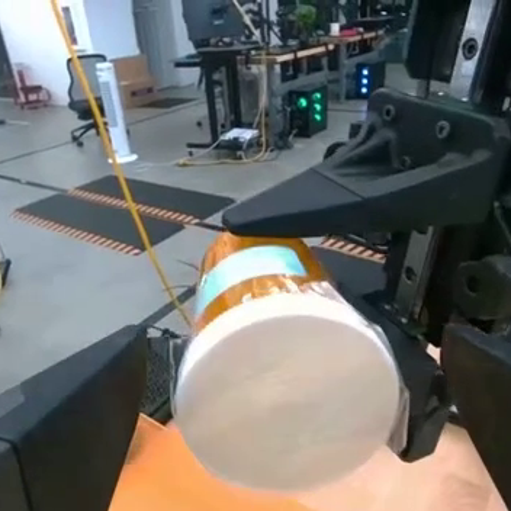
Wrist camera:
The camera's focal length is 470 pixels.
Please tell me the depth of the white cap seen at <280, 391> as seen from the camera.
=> 9.2cm
